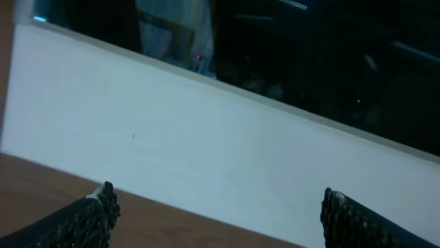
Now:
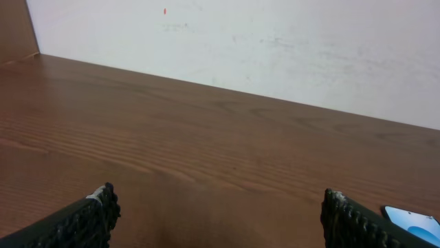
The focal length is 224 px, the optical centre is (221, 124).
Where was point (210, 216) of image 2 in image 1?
out of view
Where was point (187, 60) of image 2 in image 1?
[146, 178]
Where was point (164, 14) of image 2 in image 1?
[132, 137]
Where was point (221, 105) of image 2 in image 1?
[170, 232]
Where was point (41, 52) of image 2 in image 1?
[2, 150]
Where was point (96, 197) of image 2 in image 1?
on the gripper
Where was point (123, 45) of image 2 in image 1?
[88, 156]
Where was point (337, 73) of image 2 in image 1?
[280, 208]
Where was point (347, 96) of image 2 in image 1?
[289, 228]
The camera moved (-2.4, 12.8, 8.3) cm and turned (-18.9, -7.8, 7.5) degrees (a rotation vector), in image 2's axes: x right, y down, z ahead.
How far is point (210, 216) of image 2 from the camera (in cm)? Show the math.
In image 1: out of view, so can't triangulate
Depth ≈ 27.7 cm
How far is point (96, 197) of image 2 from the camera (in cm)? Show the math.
In image 1: it moves with the camera, so can't triangulate
Depth ≈ 8.6 cm
